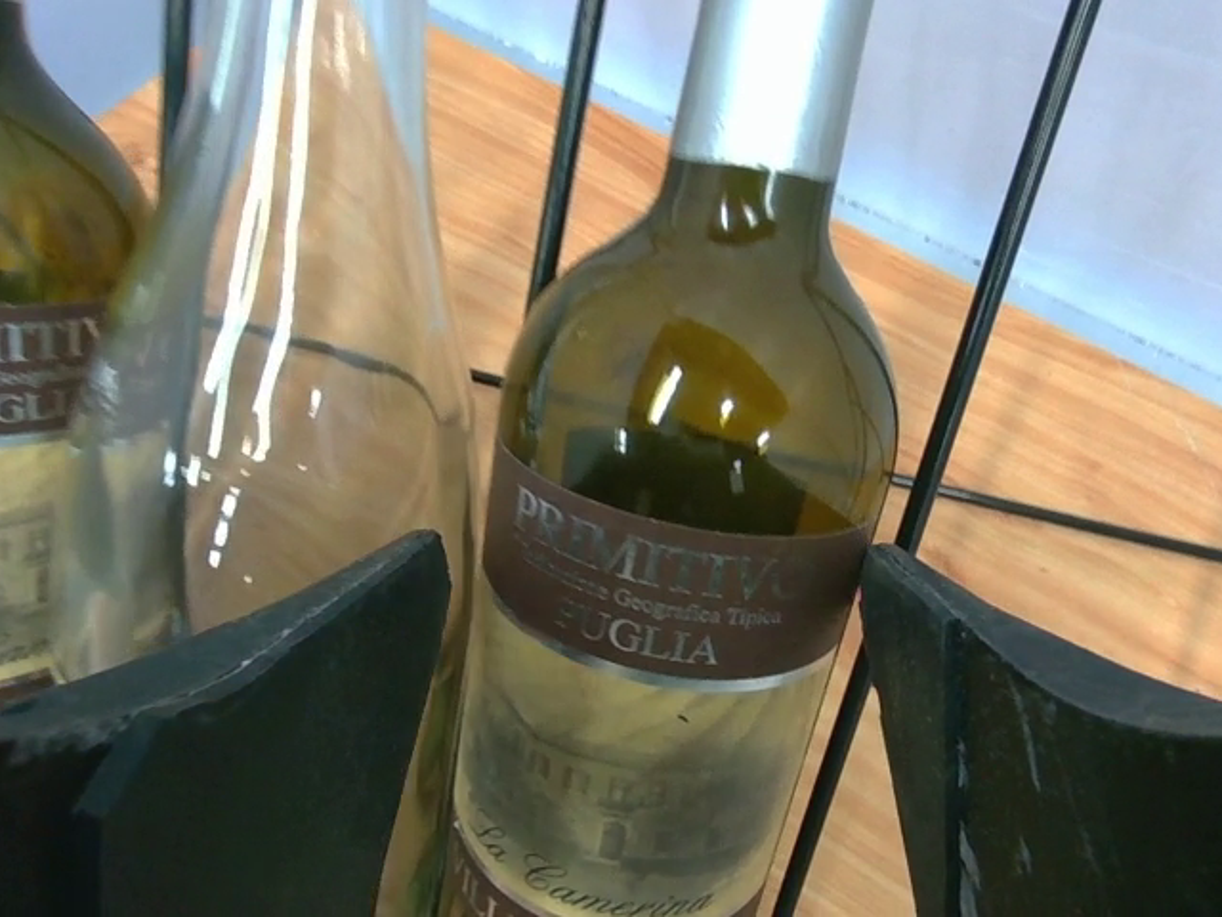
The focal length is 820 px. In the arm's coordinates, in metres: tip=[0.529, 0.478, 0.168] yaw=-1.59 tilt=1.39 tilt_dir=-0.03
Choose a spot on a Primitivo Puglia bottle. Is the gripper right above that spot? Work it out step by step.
Primitivo Puglia bottle: pixel (699, 430)
Where the gripper would land: (650, 552)
Gap right in the picture ≈ 0.006 m
Gap up in the picture ≈ 0.001 m
Picture right, in the arm's axes = (cos(yaw), sin(yaw)) = (cos(-1.59), sin(-1.59)) = (-0.019, -1.000)
Picture up, in the arm's axes = (-sin(yaw), cos(yaw)) = (1.000, -0.019)
Move = gap right * picture right + gap up * picture up = 0.006 * (-0.019, -1.000) + 0.001 * (1.000, -0.019) = (0.001, -0.006) m
New position = tip + move = (0.529, 0.478) + (0.001, -0.006) = (0.530, 0.472) m
Length of the move = sqrt(0.001^2 + (-0.006)^2) = 0.006 m
Lined up (within 0.02 m)? 0.006 < 0.02, so yes
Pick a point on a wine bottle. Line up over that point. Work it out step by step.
Wine bottle: pixel (14, 201)
Where the gripper would land: (650, 552)
Gap right in the picture ≈ -0.125 m
Gap up in the picture ≈ 0.062 m
Picture right, in the arm's axes = (cos(yaw), sin(yaw)) = (cos(-1.59), sin(-1.59)) = (-0.019, -1.000)
Picture up, in the arm's axes = (-sin(yaw), cos(yaw)) = (1.000, -0.019)
Move = gap right * picture right + gap up * picture up = -0.125 * (-0.019, -1.000) + 0.062 * (1.000, -0.019) = (0.064, 0.124) m
New position = tip + move = (0.529, 0.478) + (0.064, 0.124) = (0.593, 0.602) m
Length of the move = sqrt(0.064^2 + 0.124^2) = 0.140 m
Lined up before the move (within 0.02 m)? 0.140 >= 0.02, so no
